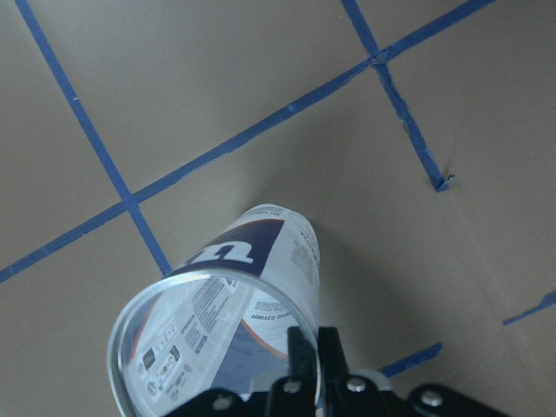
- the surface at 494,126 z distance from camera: 12.5 in.
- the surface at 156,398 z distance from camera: 6.5 in.
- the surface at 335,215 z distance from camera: 13.4 in.
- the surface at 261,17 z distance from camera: 12.9 in.
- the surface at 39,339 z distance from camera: 15.3 in.
